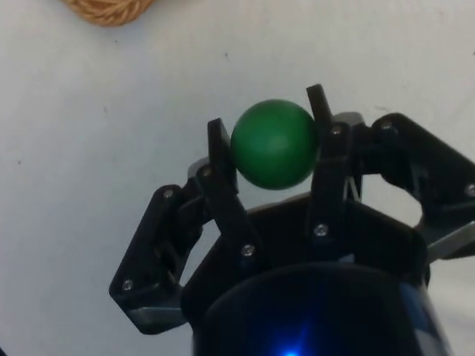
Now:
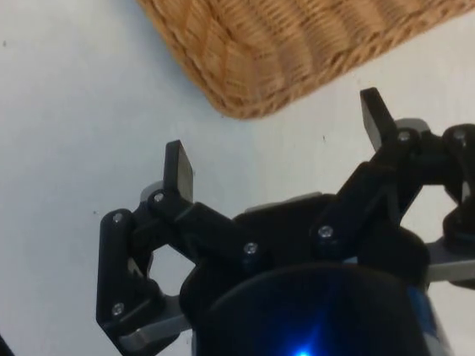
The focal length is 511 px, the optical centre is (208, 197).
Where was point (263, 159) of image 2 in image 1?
[169, 86]
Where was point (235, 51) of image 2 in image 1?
out of view
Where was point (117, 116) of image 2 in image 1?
[14, 52]
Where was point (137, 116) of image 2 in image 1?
[34, 49]
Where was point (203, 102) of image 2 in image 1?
[94, 26]
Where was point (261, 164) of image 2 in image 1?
[169, 91]
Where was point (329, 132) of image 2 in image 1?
[229, 48]
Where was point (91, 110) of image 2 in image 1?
out of view
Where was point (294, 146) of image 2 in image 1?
[197, 68]
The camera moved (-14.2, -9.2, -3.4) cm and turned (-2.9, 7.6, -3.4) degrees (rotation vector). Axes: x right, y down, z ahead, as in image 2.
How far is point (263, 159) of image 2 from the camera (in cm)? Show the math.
Same point in image 1: (169, 86)
Lens distortion: small
Corrected for the turn = (169, 86) rotated by (2.9, -7.6, 3.4) degrees = (107, 52)
Disparity in x = 107 - 263 = -156 px
Pixels from centre = 107 - 208 = -101 px
Depth = (focal length · move right - pixels from centre · move ahead) / disparity = (511 · (-14.2) - (-101) · (-3.4)) / (-156) = (-7256.2 - 343.4) / (-156) = -7599.6 / (-156) = 48.7 cm
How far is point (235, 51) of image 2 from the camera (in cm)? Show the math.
Same point in image 1: out of view, so can't triangulate
Estimated depth ≈ 40.7 cm
